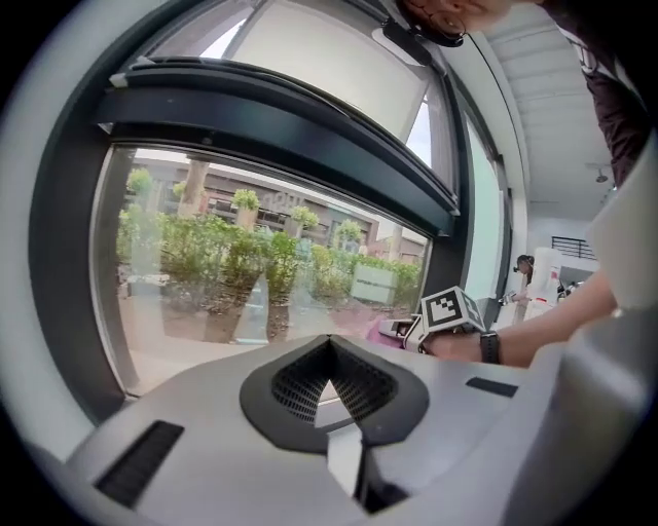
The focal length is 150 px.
Which is farther away in this picture, the point at 312,374 or the point at 257,177?
the point at 257,177
Which is farther away in this picture, the point at 444,268 or the point at 288,205?
the point at 444,268
Which is farther away in this picture, the point at 238,139 or the point at 452,246?
the point at 452,246
Camera-to-point at 220,243 range? Roughly is fine.
roughly 25 cm
In three-dimensional space, how far apart are the point at 238,139 and the point at 452,246? Roughly is fine.
roughly 57 cm
